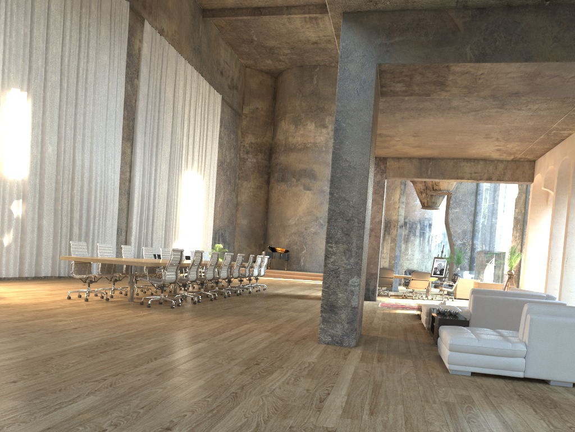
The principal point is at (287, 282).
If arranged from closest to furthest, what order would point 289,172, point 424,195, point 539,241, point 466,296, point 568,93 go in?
point 568,93
point 539,241
point 466,296
point 424,195
point 289,172

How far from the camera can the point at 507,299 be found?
7.60 m

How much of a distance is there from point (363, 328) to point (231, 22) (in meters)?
20.0

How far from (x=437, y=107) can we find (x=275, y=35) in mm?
17412

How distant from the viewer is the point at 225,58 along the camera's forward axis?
80.9 ft

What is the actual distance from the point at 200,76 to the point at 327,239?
720 inches

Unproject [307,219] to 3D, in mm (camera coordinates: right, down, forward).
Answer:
(1098, -3507, 27191)

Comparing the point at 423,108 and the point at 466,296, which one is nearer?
the point at 423,108

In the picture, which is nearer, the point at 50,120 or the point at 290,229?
the point at 50,120

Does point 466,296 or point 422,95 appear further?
point 466,296

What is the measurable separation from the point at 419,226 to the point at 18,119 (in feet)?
64.5

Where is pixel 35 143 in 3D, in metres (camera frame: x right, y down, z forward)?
(-6.19, -3.43, 12.13)

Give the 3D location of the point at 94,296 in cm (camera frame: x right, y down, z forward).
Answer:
(-374, 26, 953)

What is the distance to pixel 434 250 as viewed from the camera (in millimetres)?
26312

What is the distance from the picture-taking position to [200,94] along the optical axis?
70.9 ft

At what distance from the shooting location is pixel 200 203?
885 inches

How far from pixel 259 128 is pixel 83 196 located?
53.4 feet

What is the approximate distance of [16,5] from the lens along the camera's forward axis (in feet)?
36.6

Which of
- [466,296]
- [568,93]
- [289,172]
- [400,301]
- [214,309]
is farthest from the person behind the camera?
[289,172]

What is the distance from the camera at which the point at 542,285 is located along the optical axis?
41.0ft

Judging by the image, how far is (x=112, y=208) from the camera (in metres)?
15.6

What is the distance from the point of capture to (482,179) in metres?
12.7

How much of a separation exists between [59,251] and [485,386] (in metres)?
12.1
